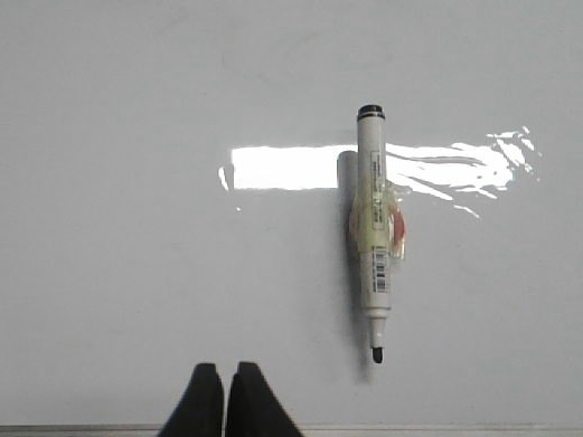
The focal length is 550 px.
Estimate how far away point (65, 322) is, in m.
0.294
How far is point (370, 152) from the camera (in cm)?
29.9
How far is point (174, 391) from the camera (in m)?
0.285
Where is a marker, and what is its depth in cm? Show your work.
Position in the image: (373, 206)
Opposite edges: (372, 105), (372, 358)
Size in pixels = 358 - 105 = 253 px
Real size ≈ 13.6 cm
Distance from the camera = focal length × real size / size in pixels = 550 × 13.6 / 253 = 29.6 cm
